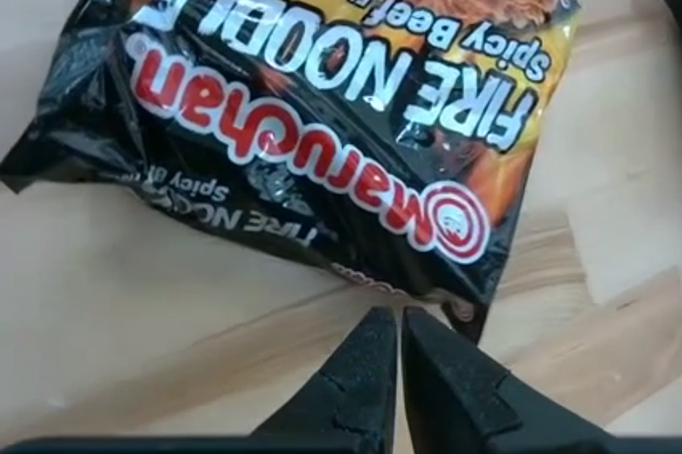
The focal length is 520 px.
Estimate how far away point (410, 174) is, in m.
0.129
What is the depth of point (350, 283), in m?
0.158
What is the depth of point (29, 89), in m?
0.129
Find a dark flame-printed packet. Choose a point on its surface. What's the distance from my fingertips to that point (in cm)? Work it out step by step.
Where the fingertips would meet: at (399, 328), depth ≈ 11.0 cm
Dark flame-printed packet: at (302, 87), depth ≈ 12.1 cm
Forward = object depth − fingertip depth = 12.1 − 11.0 = 1.1 cm
Right of the fingertips ≈ -2.1 cm
Down from the fingertips ≈ -5.4 cm
Total distance = √(forward² + right² + down²) = √(1.1² + (-2.1)² + (-5.4)²) = 5.9 cm
